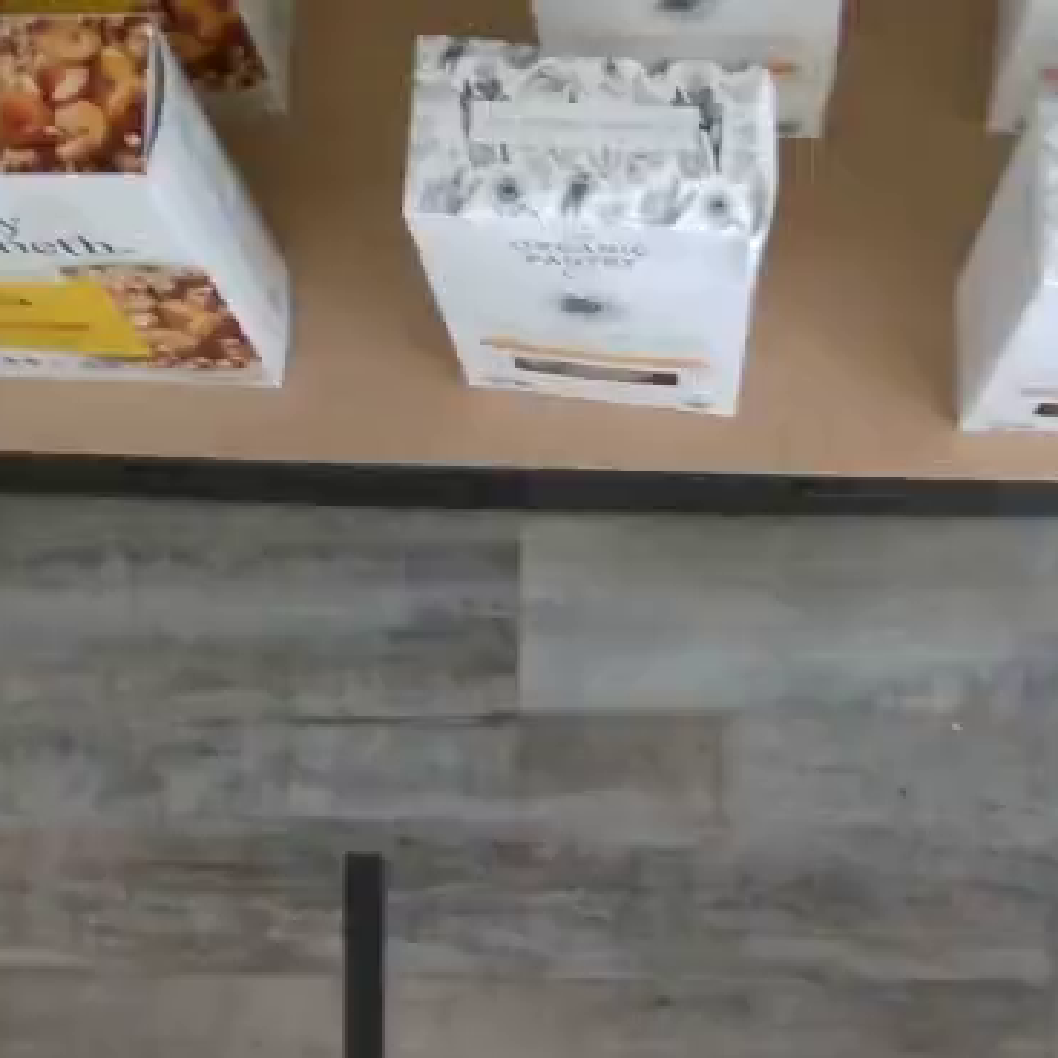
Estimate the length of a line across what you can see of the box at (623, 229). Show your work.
Actual size: about 12.2 cm
Edges: (406, 209), (763, 242)
Size in the image = sqrt((763 - 406)^2 + (242 - 209)^2) = 359 px
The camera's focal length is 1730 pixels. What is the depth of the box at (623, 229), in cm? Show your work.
Depth = focal length * actual size / size in the image = 1730 * 12.2 / 359 = 58.8 cm
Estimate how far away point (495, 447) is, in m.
0.763
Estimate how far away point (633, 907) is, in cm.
80.3
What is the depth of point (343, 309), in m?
0.774
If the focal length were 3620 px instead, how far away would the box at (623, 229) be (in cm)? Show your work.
Depth = focal length * actual size / size in the image = 3620 * 12.2 / 359 = 123.0 cm
